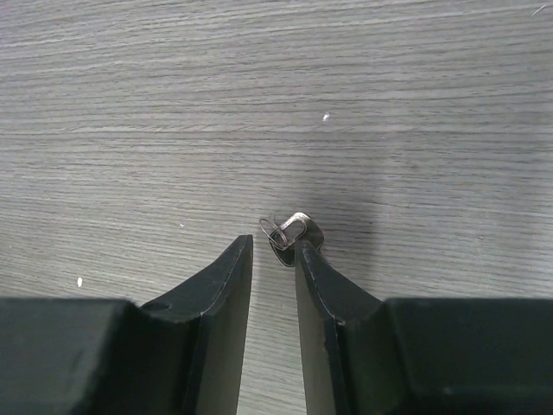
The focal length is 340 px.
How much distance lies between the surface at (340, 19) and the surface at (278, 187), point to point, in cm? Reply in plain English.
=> A straight line from the surface at (340, 19) to the surface at (278, 187) would be 7.8 centimeters long.
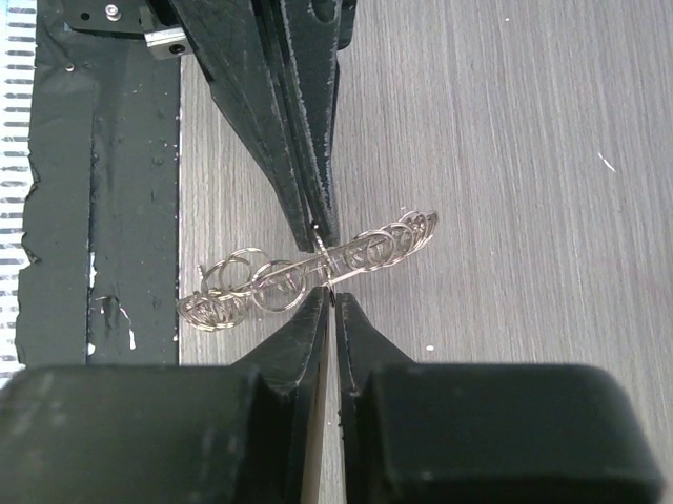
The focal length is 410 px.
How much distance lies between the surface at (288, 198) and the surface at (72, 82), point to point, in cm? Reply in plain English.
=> A straight line from the surface at (288, 198) to the surface at (72, 82) would be 26.5 centimeters long.
